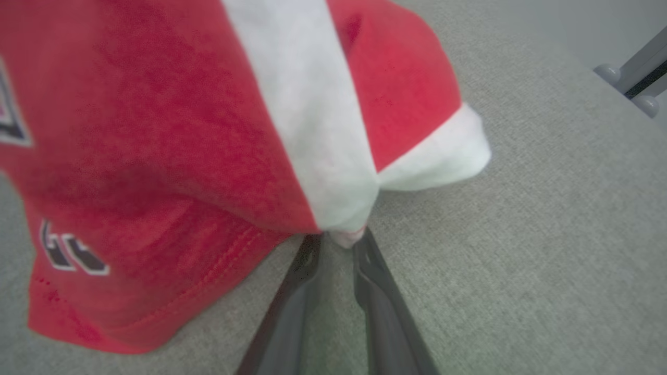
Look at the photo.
viewer distance to pixel (x=380, y=171): 6.8 centimetres.
range to pixel (x=437, y=341): 9.4 centimetres.
pixel (x=283, y=342) vs pixel (x=592, y=145) farther: Pixel (x=592, y=145).
